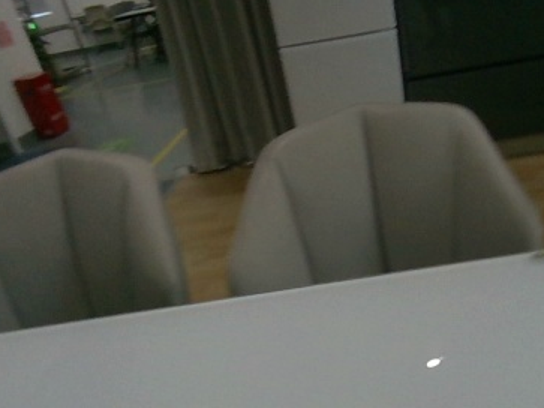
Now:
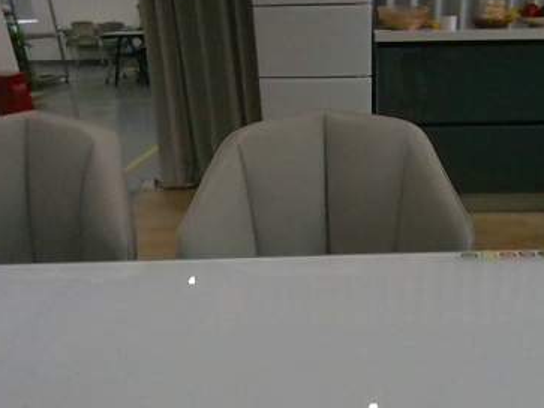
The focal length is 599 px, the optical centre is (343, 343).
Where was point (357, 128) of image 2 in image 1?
[399, 122]
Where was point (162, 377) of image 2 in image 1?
out of view
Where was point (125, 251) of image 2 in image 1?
[176, 289]
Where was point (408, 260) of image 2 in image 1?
[474, 269]
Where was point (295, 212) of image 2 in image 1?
[345, 221]
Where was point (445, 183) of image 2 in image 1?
[503, 172]
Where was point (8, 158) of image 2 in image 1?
[47, 204]
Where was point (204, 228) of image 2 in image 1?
[254, 257]
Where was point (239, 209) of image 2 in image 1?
[286, 228]
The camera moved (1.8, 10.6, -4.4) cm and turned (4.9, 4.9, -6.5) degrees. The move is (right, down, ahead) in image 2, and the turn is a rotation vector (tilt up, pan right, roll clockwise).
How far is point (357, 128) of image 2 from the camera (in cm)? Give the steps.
In image 1: (399, 122)
Lens distortion: small
Corrected for the turn = (399, 122) rotated by (-4.9, -4.9, 6.5) degrees = (368, 184)
Disparity in y = 184 − 128 = 56 px
Pixels from centre = 184 − 343 = -159 px
Depth = (focal length × move down − pixels from centre × move ahead) ÷ disparity = (599 × 10.6 − (-159) × (-4.4)) ÷ 56 = (6349.4 − 699.6) ÷ 56 = 5649.8 ÷ 56 = 100.9 cm
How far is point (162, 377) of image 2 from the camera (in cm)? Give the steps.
In image 1: out of view, so can't triangulate
Depth by eye ≈ 61.2 cm
